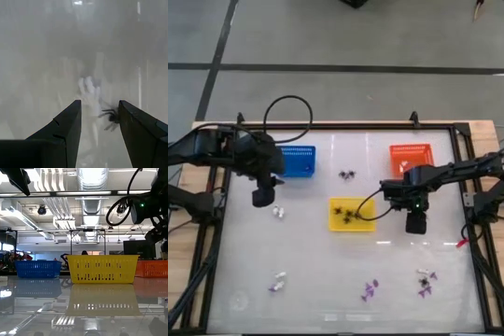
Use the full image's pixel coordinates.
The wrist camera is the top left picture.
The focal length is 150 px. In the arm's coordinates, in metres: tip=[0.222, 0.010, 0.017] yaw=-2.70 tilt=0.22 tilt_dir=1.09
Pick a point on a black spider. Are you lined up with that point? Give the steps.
Black spider: pixel (109, 118)
Spot straight below the gripper: (106, 91)
Gap right in the picture ≈ 0.004 m
Gap up in the picture ≈ -0.032 m
Picture right, in the arm's axes = (cos(yaw), sin(yaw)) = (cos(-2.70), sin(-2.70)) = (-0.904, -0.427)
Picture up, in the arm's axes = (-sin(yaw), cos(yaw)) = (0.427, -0.904)
Move = gap right × picture right + gap up × picture up = 0.004 × (-0.904, -0.427) + (-0.032) × (0.427, -0.904) = (-0.017, 0.027) m
Goal = tip + move = (0.222, 0.010) + (-0.017, 0.027) = (0.205, 0.037) m
Distance to move = √((-0.017)² + 0.027²) = 0.032 m
Lined up (within 0.02 m)? 0.032 ≥ 0.02, so no
